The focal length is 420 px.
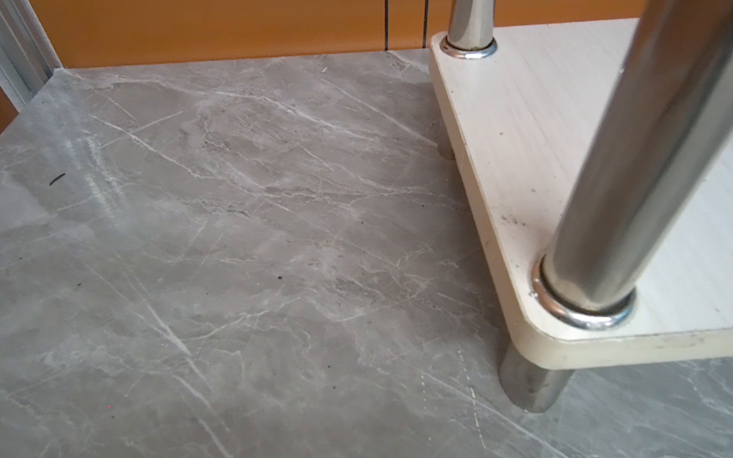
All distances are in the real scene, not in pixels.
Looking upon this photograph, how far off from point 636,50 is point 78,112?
388 millimetres

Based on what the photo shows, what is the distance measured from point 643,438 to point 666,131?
0.130m

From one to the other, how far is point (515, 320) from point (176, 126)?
288mm

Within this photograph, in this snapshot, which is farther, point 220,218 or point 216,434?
point 220,218

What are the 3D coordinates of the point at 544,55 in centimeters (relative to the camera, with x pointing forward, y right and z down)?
(23.2, 9.5, -8.6)

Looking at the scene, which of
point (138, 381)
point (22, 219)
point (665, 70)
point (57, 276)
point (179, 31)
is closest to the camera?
point (665, 70)

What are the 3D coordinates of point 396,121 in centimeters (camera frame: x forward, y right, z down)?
(31.6, 2.2, -7.3)

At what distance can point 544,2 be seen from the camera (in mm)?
412

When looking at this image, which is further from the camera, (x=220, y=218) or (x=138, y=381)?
(x=220, y=218)

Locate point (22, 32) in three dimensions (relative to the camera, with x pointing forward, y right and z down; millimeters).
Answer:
(391, -309, -164)

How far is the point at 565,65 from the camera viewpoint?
22.4cm

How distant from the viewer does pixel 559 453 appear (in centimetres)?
15.7

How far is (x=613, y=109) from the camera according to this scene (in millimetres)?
92

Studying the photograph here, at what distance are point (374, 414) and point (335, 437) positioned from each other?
0.018 meters

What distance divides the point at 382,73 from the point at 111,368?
0.285 meters

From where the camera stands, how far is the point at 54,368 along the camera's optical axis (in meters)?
0.190

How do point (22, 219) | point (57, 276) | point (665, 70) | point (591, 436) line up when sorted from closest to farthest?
point (665, 70), point (591, 436), point (57, 276), point (22, 219)

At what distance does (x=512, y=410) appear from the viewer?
16.9 cm

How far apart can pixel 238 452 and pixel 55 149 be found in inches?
10.46

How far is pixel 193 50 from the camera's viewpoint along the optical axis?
424mm

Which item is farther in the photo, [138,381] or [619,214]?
[138,381]

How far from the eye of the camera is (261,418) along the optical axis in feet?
0.560

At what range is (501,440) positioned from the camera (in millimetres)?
161
